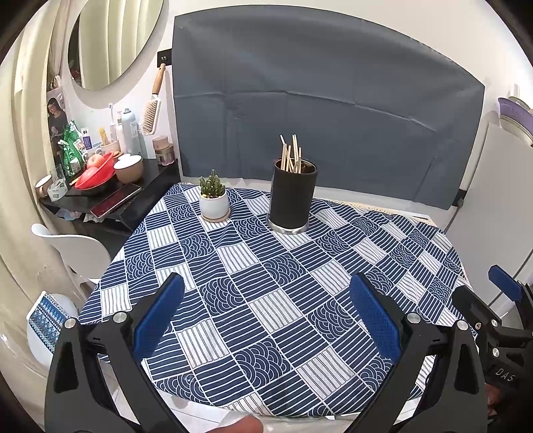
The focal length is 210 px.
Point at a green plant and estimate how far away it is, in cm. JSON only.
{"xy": [212, 188], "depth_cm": 49.8}
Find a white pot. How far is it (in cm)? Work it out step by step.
Location: (212, 208)
Opposite edges: (199, 208), (228, 203)
Size in pixels = √((228 − 199)² + (208 − 203)²) = 29 px
Physical size ≈ 7.6 cm
Distance = focal length × physical size / size in pixels = 210 × 7.6 / 29 = 55.0 cm
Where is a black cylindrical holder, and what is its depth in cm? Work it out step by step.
Location: (291, 190)
Opposite edges: (270, 194), (312, 199)
Size in pixels = √((312 − 270)² + (199 − 194)²) = 42 px
Physical size ≈ 9.9 cm
Distance = focal length × physical size / size in pixels = 210 × 9.9 / 42 = 49.5 cm
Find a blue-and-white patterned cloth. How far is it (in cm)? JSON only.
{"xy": [267, 332], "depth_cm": 31.0}
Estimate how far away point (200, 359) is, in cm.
25.8
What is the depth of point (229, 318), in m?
0.33
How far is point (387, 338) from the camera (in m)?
0.06
